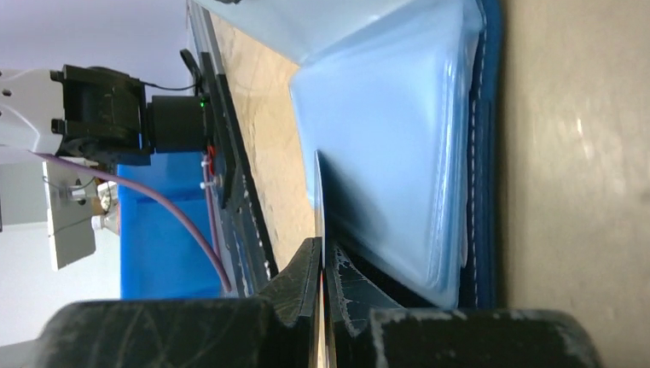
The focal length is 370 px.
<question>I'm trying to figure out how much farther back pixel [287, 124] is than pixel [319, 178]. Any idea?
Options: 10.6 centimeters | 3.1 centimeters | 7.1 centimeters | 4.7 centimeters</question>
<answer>7.1 centimeters</answer>
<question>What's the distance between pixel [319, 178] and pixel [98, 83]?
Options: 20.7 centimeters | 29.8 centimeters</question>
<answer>29.8 centimeters</answer>
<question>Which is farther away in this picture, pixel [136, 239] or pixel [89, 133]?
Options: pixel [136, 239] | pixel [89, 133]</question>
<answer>pixel [136, 239]</answer>
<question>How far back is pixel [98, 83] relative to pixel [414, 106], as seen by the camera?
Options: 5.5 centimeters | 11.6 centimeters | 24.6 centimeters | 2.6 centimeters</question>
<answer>24.6 centimeters</answer>
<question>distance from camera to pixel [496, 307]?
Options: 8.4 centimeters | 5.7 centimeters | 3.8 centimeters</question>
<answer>8.4 centimeters</answer>
